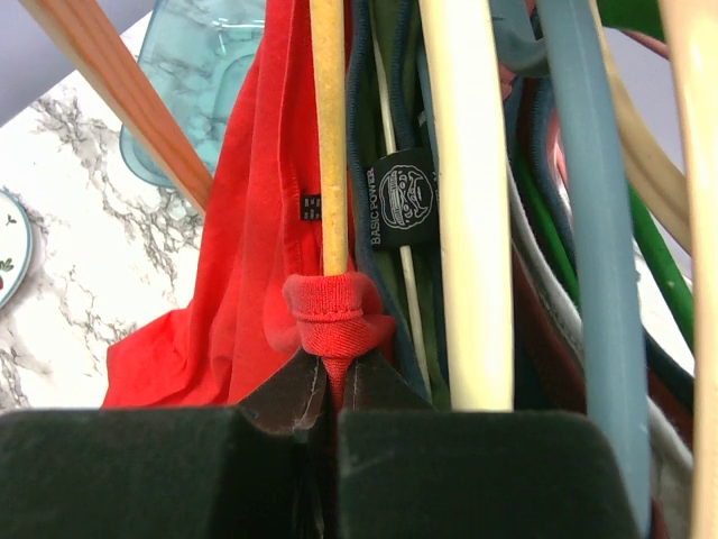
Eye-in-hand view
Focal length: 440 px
Operator: Depth comparison between the surface at (91, 377) and the surface at (606, 226): which is farther?
A. the surface at (91, 377)
B. the surface at (606, 226)
Robot: A.
Operator: The surface at (500, 506) vs the surface at (586, 163): is the first one nearer the camera?
A. Yes
B. No
Robot: A.
Operator: What's the range from the camera to the surface at (2, 318)?
A. 85.7 centimetres
B. 54.4 centimetres
Robot: B.
Operator: What's the distance to the surface at (600, 271) from the camera position?
A. 8.0 centimetres
B. 3.8 centimetres
C. 1.8 centimetres
Robot: A.
Operator: What's the camera's distance to the surface at (626, 416)?
A. 2.7 centimetres
B. 7.8 centimetres
C. 4.6 centimetres
D. 13.4 centimetres
Robot: B.
Operator: What's the spatial distance between the surface at (91, 377) and the surface at (2, 318)?
A. 14.4 centimetres
B. 6.8 centimetres
Robot: A.
Operator: distance from the surface at (500, 506) to the surface at (600, 271)?
A. 19.7 centimetres
B. 34.8 centimetres
C. 6.3 centimetres
D. 11.1 centimetres
Robot: C.
